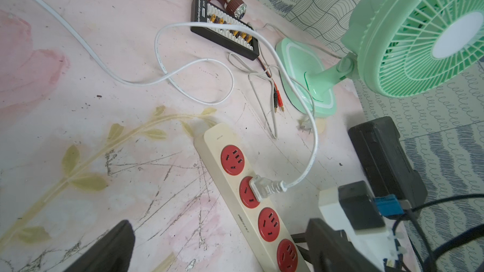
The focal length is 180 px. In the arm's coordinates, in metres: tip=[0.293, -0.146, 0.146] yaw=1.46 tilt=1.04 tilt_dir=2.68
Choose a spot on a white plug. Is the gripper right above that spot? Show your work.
White plug: pixel (262, 189)
Where the gripper would land: (158, 228)
Gap right in the image: about 0.111 m
Gap up in the image: about 0.041 m
Image right, in the arm's axes = (cos(yaw), sin(yaw)) = (cos(1.46), sin(1.46)) = (0.111, 0.994)
Image up, in the arm's axes = (-sin(yaw), cos(yaw)) = (-0.994, 0.111)
Move = gap right * image right + gap up * image up = 0.111 * (0.111, 0.994) + 0.041 * (-0.994, 0.111) = (-0.028, 0.115) m
New position = tip + move = (0.293, -0.146) + (-0.028, 0.115) = (0.265, -0.031) m
Length of the move = sqrt((-0.028)^2 + 0.115^2) = 0.118 m
Lined up (within 0.02 m)? 0.118 >= 0.02, so no
